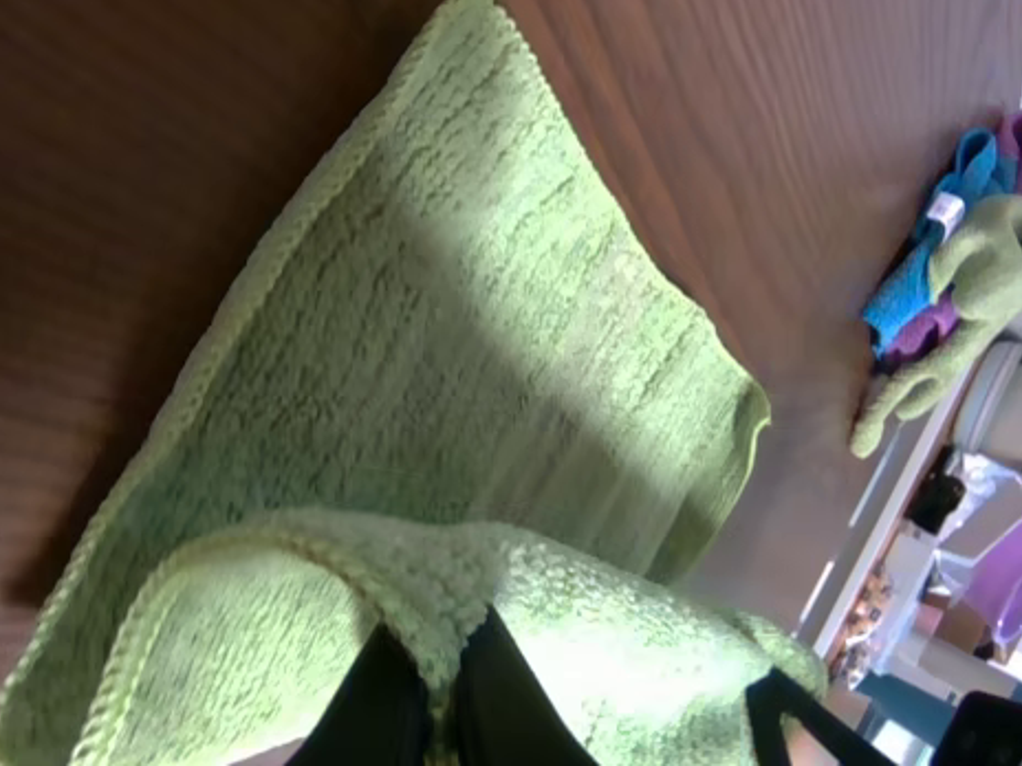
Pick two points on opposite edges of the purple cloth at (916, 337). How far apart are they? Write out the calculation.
Physical span ≈ 5.8 cm
Endpoints: (886, 362), (953, 308)
Span in pixels = √((953 − 886)² + (362 − 308)²) = 86 px
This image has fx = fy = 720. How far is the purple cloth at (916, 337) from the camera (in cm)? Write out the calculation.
Distance from the camera = focal length × physical span ÷ span in pixels = 720 × 5.8 ÷ 86 = 48.6 cm
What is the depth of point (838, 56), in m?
0.28
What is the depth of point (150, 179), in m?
0.11
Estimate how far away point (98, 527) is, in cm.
12.2
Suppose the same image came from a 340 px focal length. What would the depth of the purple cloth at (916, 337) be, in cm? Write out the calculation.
Distance from the camera = focal length × physical span ÷ span in pixels = 340 × 5.8 ÷ 86 = 22.9 cm
